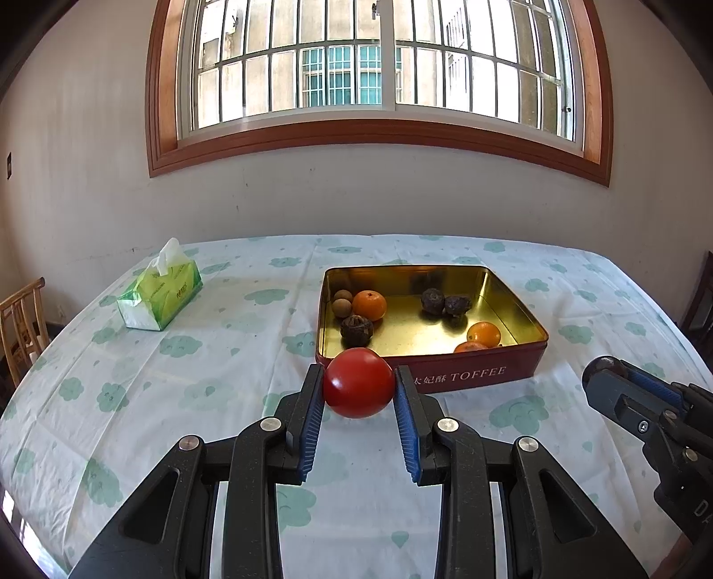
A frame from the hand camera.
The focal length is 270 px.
(1) nearer the camera? the point at (436, 422) or the point at (477, 125)
Use a full sentence.
Solution: Of the point at (436, 422) and the point at (477, 125), nearest the camera position is the point at (436, 422).
(2) nearer the camera? the point at (579, 326) or the point at (211, 211)
Use a full sentence.
Solution: Of the point at (579, 326) and the point at (211, 211), nearest the camera position is the point at (579, 326).
(3) nearer the camera? the point at (174, 272) or the point at (448, 182)
Use a full sentence.
Solution: Of the point at (174, 272) and the point at (448, 182), nearest the camera position is the point at (174, 272).
(4) Say how far the point at (477, 125) is from the point at (579, 326). Use a full sentence.
Solution: From the point at (477, 125) to the point at (579, 326) it is 65.9 centimeters.
(5) Could you tell me how far apart the point at (403, 170) and the point at (436, 422) really are? Use a full sentence.
Solution: Between the point at (403, 170) and the point at (436, 422), the distance is 70.4 centimeters.
(6) Looking at this photo, what's the depth of the point at (403, 170)? Use a full sentence.
Solution: The distance from the camera to the point at (403, 170) is 66.1 centimeters.
